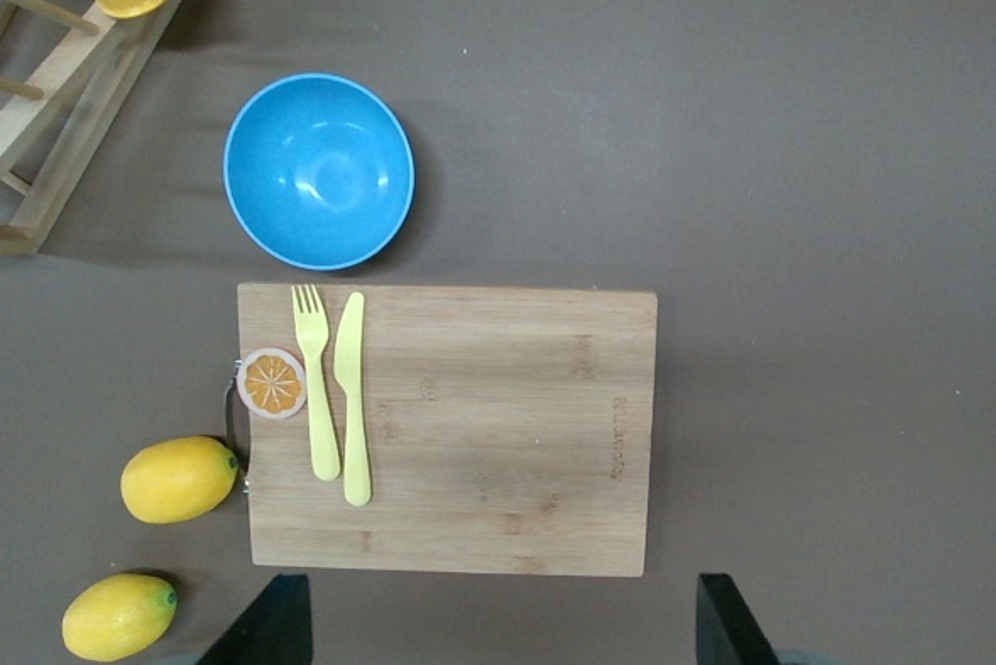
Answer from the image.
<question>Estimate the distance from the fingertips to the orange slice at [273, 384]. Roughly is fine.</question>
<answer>16 inches.</answer>
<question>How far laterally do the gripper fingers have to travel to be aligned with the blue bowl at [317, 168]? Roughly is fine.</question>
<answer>Left: 6 inches.</answer>
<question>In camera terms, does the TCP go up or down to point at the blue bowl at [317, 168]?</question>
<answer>Up.</answer>
